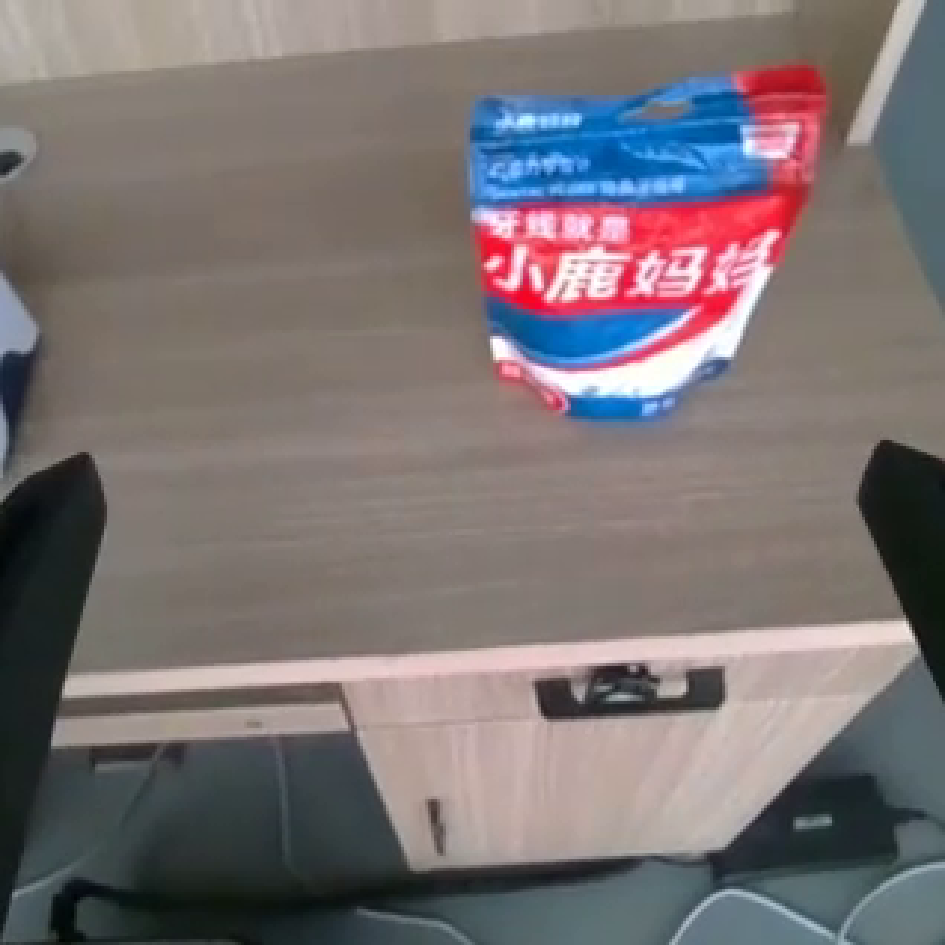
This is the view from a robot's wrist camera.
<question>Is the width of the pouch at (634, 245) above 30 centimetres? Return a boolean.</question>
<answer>false</answer>
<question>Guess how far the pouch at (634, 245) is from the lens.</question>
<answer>17.3 inches</answer>
